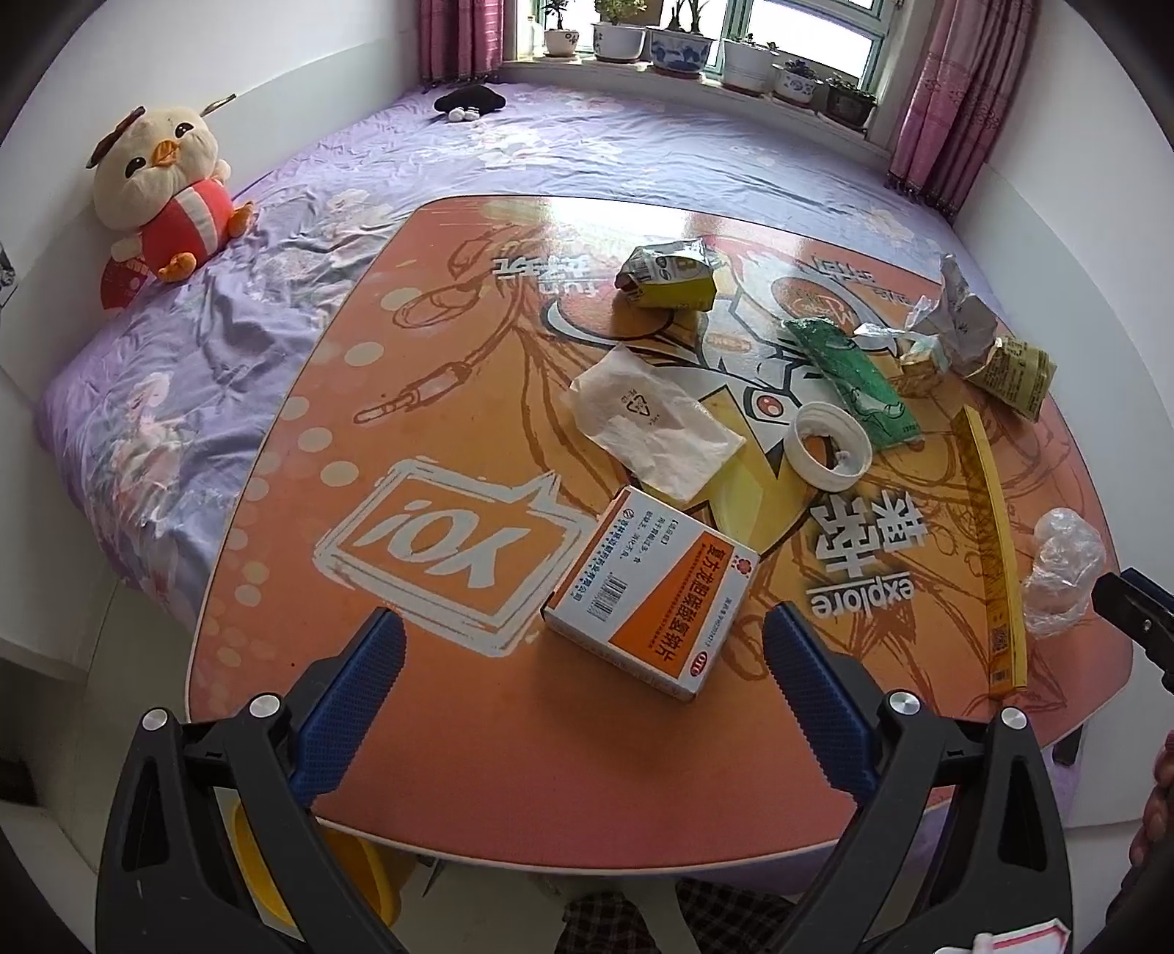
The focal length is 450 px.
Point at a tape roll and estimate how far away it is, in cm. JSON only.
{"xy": [817, 419], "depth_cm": 18.2}
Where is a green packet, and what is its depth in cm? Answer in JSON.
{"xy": [845, 365], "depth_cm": 20.0}
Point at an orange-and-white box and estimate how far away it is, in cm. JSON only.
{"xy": [654, 591], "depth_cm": 12.7}
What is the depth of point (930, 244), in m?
0.91
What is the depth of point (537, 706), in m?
0.12
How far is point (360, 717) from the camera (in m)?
0.08
